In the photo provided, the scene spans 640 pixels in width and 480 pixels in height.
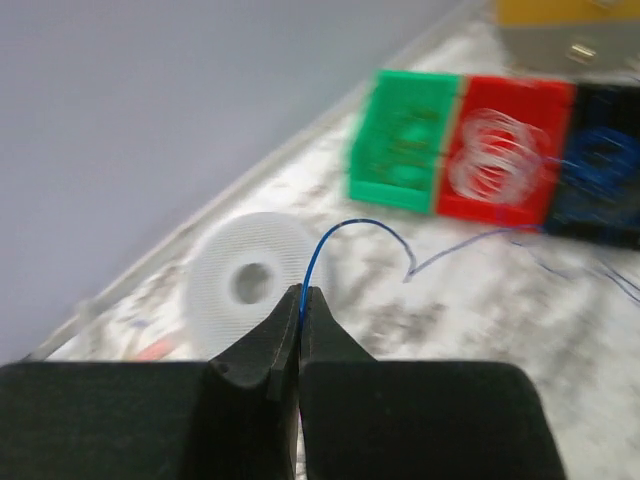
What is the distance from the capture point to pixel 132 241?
625 mm

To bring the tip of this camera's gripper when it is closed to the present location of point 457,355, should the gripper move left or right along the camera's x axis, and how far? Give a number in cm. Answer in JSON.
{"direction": "right", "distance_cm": 16.5}

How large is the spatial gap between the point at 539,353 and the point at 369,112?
0.365 meters

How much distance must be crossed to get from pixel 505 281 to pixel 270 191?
367 millimetres

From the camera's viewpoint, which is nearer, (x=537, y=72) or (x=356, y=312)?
(x=356, y=312)

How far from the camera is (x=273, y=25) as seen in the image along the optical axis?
49.6cm

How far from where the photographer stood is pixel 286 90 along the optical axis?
581mm

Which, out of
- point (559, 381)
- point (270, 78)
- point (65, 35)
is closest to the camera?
point (65, 35)

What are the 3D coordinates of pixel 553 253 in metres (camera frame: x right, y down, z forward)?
(0.278, 0.010, 0.470)

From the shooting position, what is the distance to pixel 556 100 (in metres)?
0.471

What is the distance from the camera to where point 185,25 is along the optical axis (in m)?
0.437

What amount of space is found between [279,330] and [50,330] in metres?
0.737

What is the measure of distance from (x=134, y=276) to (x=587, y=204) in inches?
26.49

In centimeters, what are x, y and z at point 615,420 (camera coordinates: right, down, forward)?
(29.7, 17.8, 39.4)

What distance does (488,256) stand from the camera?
0.491 meters

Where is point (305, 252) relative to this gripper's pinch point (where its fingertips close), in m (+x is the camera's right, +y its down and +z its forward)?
(-0.016, -0.009, 0.343)

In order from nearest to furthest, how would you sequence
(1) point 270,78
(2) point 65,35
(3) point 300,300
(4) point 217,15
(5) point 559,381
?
(3) point 300,300 → (2) point 65,35 → (5) point 559,381 → (4) point 217,15 → (1) point 270,78

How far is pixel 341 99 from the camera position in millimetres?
655

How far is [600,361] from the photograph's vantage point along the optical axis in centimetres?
41.6

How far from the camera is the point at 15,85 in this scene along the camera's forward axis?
0.389 m

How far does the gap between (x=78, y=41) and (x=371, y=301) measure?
0.435m

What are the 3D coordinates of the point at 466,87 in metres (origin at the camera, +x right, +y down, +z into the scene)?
(0.184, -0.203, 0.502)

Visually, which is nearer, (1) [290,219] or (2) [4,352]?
(1) [290,219]

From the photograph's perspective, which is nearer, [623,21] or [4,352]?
[623,21]

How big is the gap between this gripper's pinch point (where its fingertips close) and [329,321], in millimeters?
45

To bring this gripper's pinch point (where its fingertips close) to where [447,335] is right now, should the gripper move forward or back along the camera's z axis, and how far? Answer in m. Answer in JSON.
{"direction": "forward", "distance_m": 0.322}

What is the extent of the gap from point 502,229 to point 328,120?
327 millimetres
